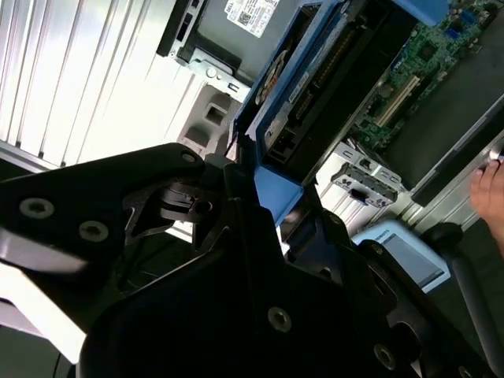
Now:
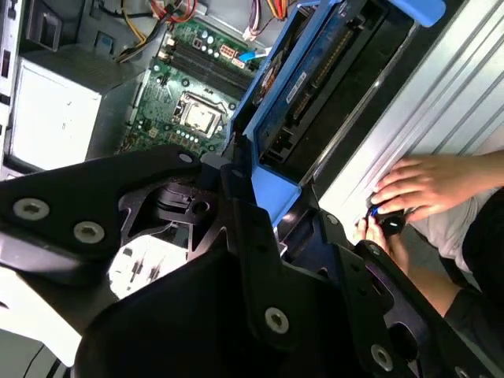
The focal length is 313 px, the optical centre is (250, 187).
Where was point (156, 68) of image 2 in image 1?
out of view
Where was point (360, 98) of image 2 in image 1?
moved
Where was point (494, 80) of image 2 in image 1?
out of view
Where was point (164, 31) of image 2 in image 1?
out of view
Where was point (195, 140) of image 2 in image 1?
hidden
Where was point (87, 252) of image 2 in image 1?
on the gripper
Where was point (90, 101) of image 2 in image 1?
out of view
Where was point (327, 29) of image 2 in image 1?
moved
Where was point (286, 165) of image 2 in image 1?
moved
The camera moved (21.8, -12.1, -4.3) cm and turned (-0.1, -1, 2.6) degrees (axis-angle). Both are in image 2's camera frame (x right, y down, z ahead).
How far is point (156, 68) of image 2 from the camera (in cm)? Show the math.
Same point in image 1: out of view, so can't triangulate
Depth by eye: about 43.4 cm
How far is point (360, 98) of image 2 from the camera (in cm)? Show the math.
Same point in image 1: it moved, so can't triangulate
Depth by eye: about 12.8 cm
